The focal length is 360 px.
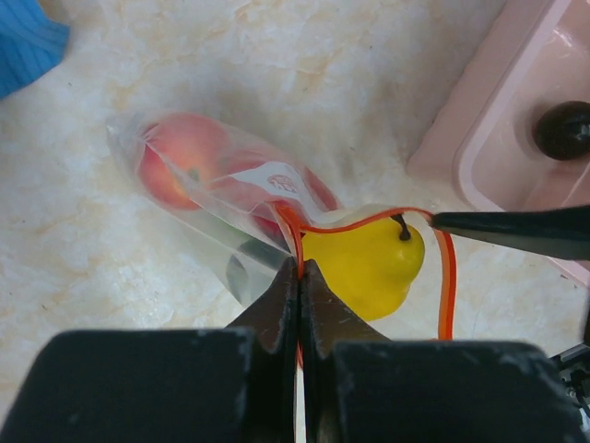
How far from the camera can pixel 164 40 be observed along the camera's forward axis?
355mm

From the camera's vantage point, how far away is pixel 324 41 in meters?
0.380

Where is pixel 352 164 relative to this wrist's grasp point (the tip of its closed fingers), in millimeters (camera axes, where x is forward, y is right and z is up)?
(256, 58, 83)

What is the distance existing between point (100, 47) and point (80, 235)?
188 mm

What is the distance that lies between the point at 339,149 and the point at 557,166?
26.9 cm

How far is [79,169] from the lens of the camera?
35.9cm

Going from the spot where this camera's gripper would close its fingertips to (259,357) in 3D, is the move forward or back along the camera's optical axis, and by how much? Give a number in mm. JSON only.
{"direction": "back", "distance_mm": 109}

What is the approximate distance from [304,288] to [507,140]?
421mm

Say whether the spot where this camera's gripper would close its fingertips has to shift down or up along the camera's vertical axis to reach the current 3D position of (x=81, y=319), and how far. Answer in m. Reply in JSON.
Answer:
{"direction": "down", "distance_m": 0.085}

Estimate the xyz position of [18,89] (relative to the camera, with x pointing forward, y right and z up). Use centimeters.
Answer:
(33.1, -26.1, 12.3)

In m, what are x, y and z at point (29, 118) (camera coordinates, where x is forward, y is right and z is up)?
(0.345, -0.262, 0.100)

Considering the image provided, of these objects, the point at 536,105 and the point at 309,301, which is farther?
the point at 536,105

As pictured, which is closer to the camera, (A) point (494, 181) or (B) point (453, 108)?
(B) point (453, 108)

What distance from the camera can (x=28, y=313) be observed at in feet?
1.218

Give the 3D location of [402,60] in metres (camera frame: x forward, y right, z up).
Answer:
(0.397, 0.114, 0.179)

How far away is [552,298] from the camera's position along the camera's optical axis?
47.7 cm

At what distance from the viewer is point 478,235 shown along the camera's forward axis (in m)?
0.152

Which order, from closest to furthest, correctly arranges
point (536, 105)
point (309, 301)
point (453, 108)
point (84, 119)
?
point (309, 301)
point (84, 119)
point (453, 108)
point (536, 105)

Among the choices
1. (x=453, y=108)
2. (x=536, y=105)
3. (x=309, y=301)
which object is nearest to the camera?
(x=309, y=301)

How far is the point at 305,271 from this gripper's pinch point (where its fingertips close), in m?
0.021

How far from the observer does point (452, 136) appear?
0.337 meters

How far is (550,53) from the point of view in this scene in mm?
423

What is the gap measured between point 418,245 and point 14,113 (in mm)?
387

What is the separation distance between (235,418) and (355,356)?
0.012 meters

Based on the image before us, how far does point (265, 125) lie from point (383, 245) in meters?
0.233

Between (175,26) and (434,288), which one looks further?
(434,288)

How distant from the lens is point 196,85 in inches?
14.41
